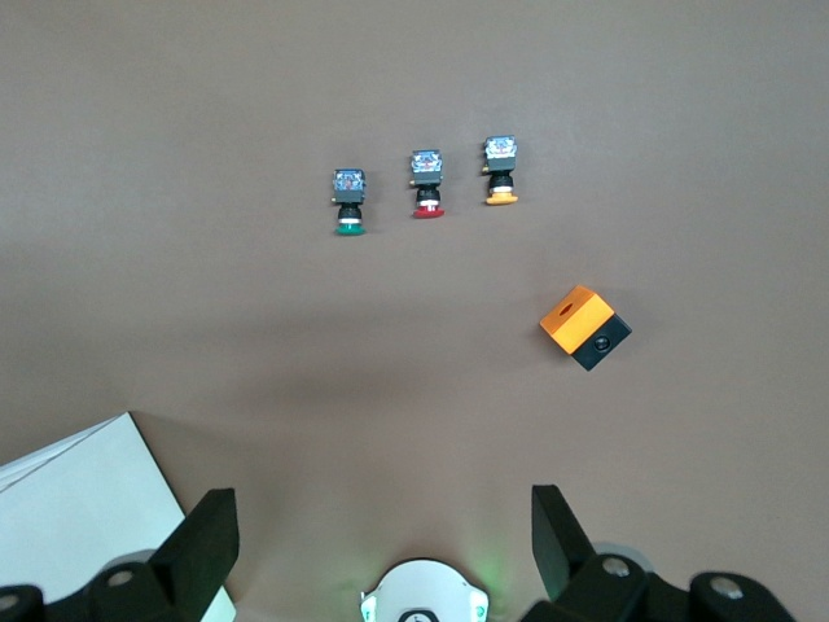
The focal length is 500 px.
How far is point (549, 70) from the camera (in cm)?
60.1
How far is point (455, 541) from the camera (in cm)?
73.3
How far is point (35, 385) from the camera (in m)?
0.707
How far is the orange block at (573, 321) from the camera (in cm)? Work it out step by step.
Physical size ≈ 7.1 cm
Opposite edges: (555, 340), (599, 296)
Apparent size = √((599 - 555)² + (340 - 296)²) = 62 px
Distance = focal length · physical size / apparent size = 500 · 7.1 / 62 = 57.3 cm
